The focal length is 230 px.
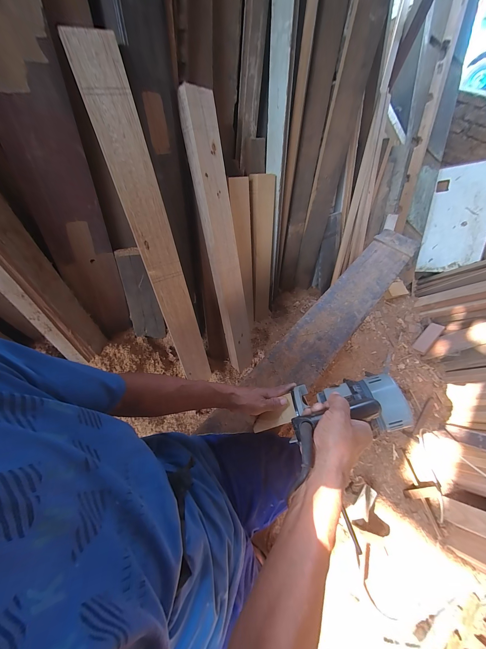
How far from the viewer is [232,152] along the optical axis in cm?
101.5

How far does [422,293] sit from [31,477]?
2145 millimetres

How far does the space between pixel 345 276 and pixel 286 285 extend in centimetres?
50.6

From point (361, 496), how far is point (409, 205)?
1741 mm

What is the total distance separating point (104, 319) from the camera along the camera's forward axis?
2.778 feet

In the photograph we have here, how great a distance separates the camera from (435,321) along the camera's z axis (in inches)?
60.41

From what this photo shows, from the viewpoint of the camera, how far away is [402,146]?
1.42 metres

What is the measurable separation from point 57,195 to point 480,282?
2.09 meters

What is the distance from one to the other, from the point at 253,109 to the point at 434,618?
2.11 metres

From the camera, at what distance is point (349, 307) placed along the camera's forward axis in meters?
0.91

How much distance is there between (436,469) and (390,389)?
3.695 ft

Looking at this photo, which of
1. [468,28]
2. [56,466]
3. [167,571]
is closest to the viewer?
[56,466]

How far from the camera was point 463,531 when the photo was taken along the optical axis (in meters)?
0.96

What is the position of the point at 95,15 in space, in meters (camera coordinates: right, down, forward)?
(-0.270, -0.566, 0.419)

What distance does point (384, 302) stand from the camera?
1.63 metres

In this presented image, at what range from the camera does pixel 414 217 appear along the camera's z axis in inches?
60.90

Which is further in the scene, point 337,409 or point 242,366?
point 242,366

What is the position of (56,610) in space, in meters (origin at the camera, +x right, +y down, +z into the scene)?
(-0.140, 0.214, 0.171)

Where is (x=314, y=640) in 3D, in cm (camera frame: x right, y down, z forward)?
(6.9, 30.2, 21.8)

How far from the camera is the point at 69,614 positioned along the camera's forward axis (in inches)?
6.94

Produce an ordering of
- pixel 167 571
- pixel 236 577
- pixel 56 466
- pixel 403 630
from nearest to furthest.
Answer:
pixel 56 466, pixel 167 571, pixel 236 577, pixel 403 630

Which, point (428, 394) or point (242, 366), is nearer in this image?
point (242, 366)

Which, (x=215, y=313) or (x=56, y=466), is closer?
(x=56, y=466)
